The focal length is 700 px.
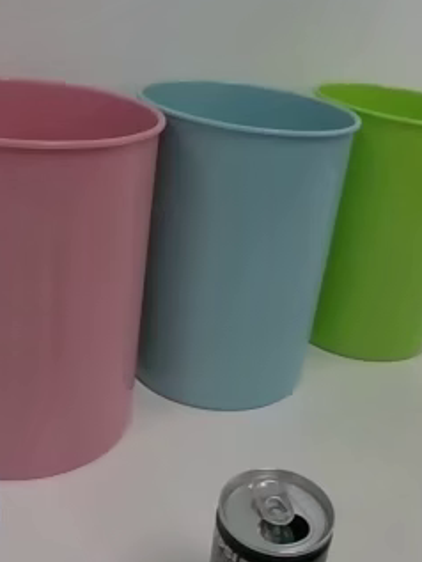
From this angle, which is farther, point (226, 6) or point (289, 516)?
point (226, 6)

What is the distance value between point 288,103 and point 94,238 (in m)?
0.251

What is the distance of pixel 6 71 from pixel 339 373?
0.362 m

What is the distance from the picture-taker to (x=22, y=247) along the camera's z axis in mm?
386

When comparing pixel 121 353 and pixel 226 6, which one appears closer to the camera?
pixel 121 353

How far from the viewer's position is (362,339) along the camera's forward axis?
62.6 cm

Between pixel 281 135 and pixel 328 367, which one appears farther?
pixel 328 367

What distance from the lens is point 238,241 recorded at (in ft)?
1.577

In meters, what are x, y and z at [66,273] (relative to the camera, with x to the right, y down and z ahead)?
(-0.082, -0.004, 0.403)

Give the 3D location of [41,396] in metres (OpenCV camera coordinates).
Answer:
(-0.103, 0.070, 0.432)

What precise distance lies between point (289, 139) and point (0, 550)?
30.3 centimetres

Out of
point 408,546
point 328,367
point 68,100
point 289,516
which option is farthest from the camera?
point 328,367

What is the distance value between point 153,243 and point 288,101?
176 millimetres

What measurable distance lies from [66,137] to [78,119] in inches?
0.62

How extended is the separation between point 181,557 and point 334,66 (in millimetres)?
468

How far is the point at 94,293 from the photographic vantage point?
1.379 ft

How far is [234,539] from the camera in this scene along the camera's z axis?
292mm

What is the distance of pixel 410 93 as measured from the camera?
0.675 metres

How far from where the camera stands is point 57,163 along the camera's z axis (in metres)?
0.368

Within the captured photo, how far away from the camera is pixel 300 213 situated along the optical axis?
483 millimetres

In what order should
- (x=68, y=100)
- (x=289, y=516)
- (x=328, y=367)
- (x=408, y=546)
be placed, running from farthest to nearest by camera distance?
(x=328, y=367), (x=68, y=100), (x=408, y=546), (x=289, y=516)

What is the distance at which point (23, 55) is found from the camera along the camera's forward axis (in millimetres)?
506

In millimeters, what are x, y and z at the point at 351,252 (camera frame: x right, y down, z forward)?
(122, -25, 596)
